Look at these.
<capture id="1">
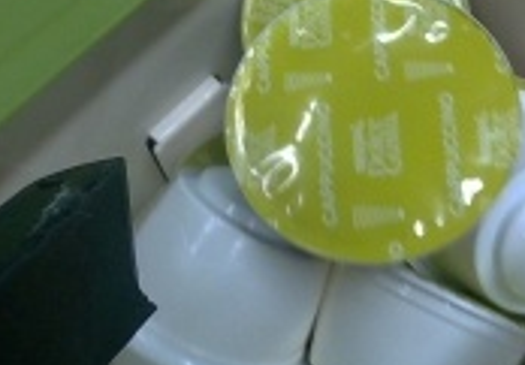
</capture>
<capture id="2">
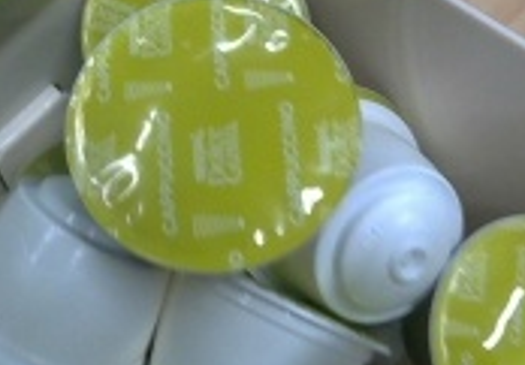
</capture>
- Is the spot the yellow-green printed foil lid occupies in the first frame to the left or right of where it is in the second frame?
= right
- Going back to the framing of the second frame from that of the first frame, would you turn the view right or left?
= right
